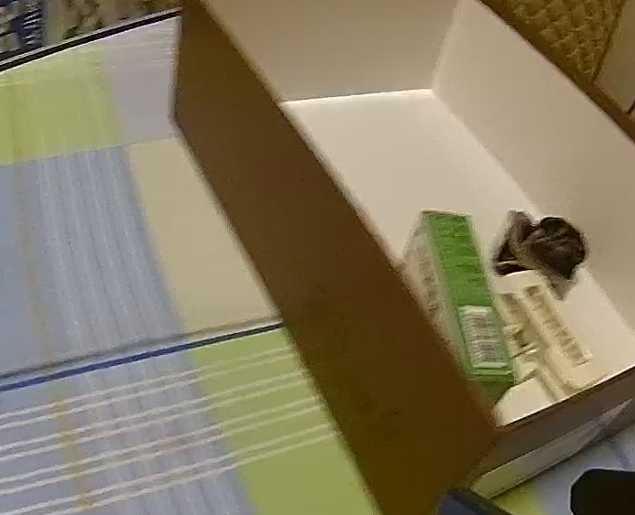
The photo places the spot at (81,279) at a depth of 37.5 centimetres.
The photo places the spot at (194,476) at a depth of 31.3 centimetres.
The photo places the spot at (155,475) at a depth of 30.8 centimetres.
